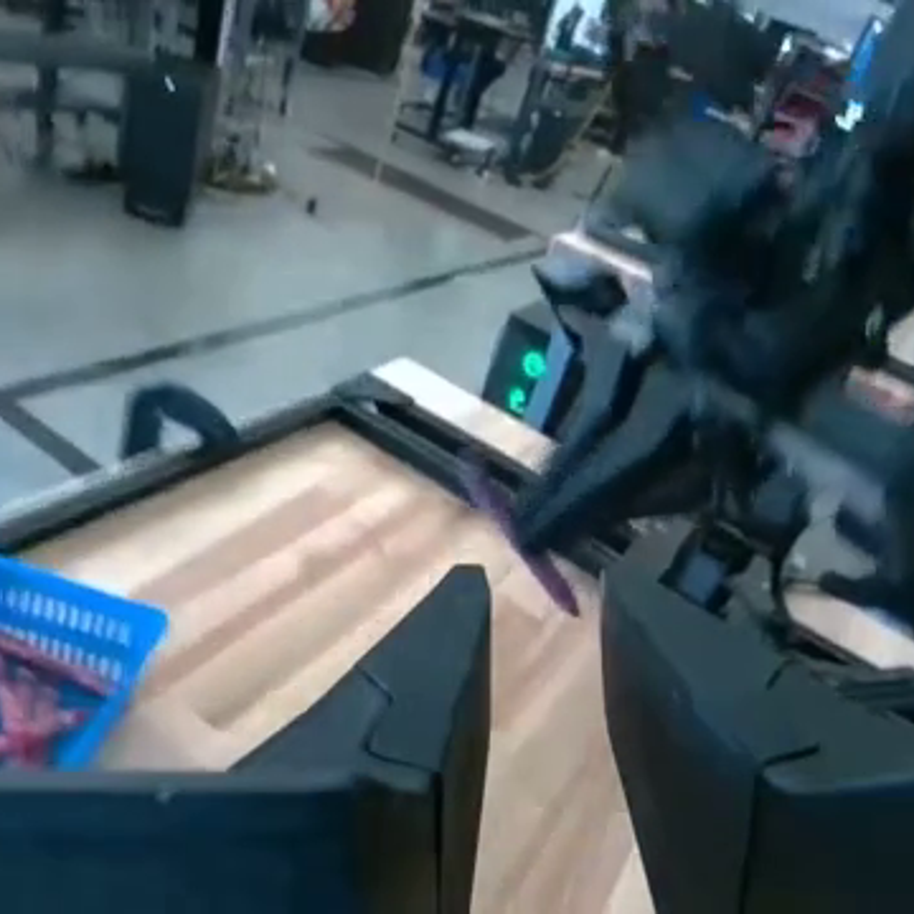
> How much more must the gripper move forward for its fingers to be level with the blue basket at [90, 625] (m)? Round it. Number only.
0.29
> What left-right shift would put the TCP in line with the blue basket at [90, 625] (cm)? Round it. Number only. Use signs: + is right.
-22
